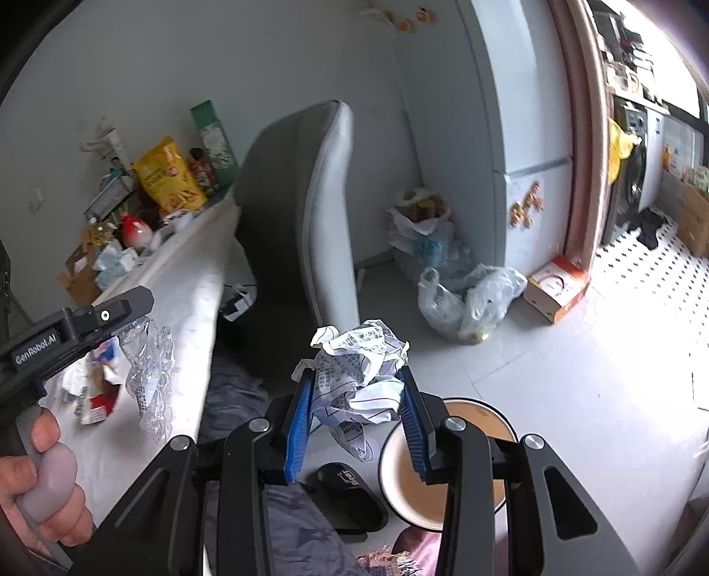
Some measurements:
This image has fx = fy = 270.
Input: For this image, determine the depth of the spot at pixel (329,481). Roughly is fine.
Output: Maybe 28 inches.
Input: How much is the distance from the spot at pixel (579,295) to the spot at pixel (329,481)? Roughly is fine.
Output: ~46 inches
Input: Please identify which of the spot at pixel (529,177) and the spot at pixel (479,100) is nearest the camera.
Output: The spot at pixel (479,100) is the nearer one.
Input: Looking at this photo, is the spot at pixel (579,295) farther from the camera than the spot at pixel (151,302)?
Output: yes
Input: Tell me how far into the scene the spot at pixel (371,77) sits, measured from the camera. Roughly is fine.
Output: Close to 31 inches.
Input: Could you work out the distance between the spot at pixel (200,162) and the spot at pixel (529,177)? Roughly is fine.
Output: It's about 44 inches.
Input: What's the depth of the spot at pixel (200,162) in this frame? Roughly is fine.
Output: The camera is 30 inches from the spot at pixel (200,162).
